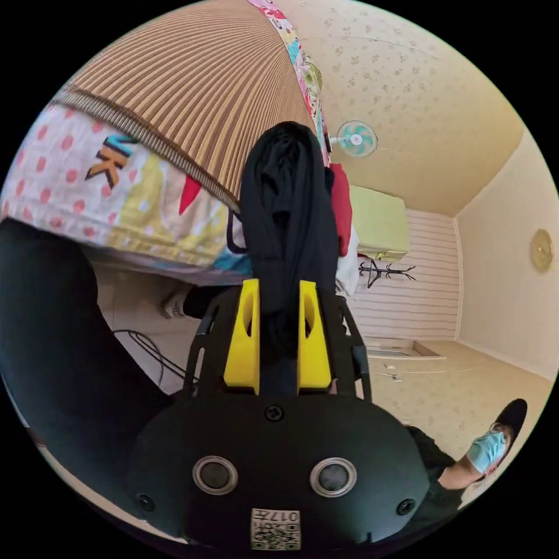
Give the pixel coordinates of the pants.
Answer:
(289, 209)

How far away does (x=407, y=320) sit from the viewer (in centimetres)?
190.1

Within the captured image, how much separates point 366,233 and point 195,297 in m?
1.97

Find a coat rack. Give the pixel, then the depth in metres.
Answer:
(384, 270), 1.992 metres

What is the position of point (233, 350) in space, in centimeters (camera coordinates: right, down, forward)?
(-2.3, 3.1, 7.3)

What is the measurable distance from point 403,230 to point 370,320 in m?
1.32

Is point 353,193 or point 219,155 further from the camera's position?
point 353,193

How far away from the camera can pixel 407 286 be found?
6.368ft

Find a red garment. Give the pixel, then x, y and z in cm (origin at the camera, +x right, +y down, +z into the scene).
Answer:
(342, 204), at (23.2, -31.3, 55.8)

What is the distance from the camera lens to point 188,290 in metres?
0.67

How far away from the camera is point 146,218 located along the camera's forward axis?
98 mm

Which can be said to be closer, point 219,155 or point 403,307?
point 219,155

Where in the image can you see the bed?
(192, 87)

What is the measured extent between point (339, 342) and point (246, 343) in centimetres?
4.7

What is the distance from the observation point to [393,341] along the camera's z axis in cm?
194.3

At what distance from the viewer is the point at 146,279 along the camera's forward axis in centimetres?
56.4

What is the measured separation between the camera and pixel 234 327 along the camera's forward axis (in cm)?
8.4

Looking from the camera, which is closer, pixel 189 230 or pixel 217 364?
pixel 217 364

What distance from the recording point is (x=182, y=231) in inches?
5.36

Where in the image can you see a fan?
[356,138]

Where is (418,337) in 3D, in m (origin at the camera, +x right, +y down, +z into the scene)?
(1.964, 0.738, 1.818)

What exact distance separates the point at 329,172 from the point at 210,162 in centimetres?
57.6
